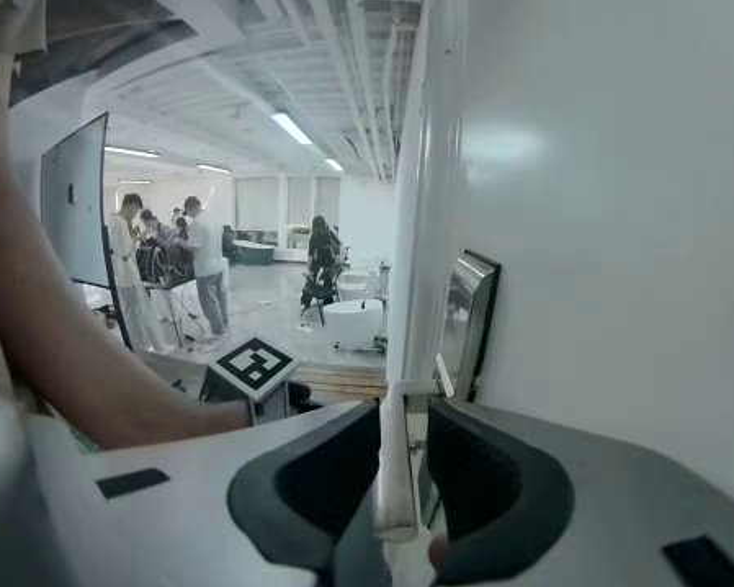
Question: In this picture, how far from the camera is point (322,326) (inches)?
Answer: It's 131 in away.

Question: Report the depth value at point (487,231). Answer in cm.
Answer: Approximately 16 cm.

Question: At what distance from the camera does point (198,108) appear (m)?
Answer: Roughly 2.28 m from the viewpoint.

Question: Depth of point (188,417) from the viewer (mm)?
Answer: 165 mm.

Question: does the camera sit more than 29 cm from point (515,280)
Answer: No

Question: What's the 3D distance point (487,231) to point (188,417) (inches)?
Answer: Somewhere around 10 in.

